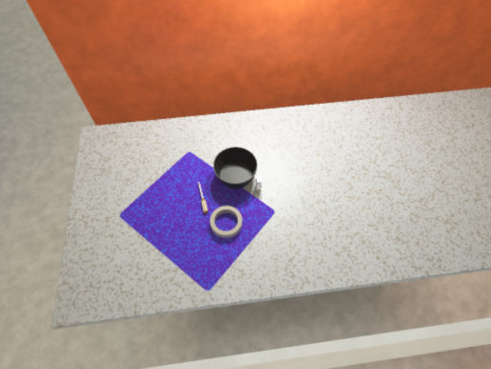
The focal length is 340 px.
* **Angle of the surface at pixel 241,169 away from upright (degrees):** 89
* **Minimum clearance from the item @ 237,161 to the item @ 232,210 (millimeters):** 65
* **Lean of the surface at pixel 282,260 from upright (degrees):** 90
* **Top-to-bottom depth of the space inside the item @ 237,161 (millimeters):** 64
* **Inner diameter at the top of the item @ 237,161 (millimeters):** 144
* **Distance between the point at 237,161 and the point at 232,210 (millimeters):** 206
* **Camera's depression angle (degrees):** 59
